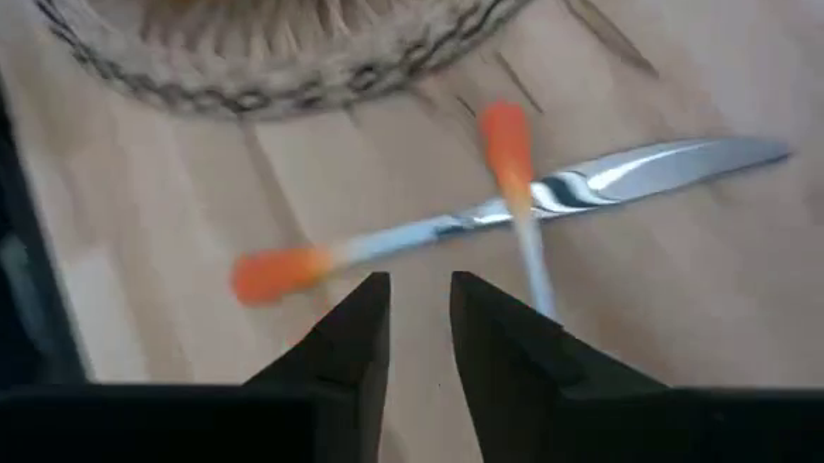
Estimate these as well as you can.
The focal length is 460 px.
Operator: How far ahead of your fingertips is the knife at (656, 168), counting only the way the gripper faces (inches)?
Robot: About 2.7 inches.
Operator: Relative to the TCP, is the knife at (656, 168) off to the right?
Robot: Yes
